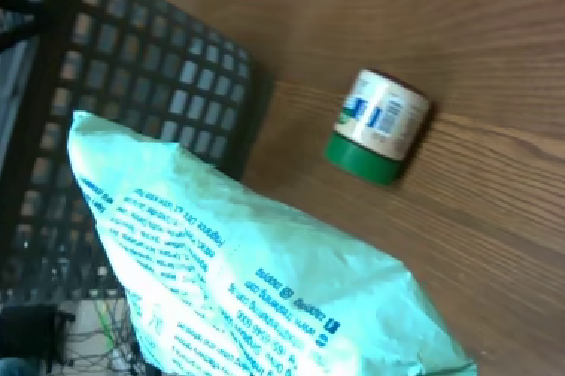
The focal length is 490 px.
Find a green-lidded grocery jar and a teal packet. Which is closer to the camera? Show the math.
Green-lidded grocery jar: pixel (385, 108), depth ≈ 39.1 cm
Teal packet: pixel (266, 297), depth ≈ 8.1 cm
Comparison: 8.1 < 39.1
Answer: teal packet
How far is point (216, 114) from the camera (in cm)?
57.7
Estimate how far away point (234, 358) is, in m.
0.094
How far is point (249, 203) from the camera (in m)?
0.101
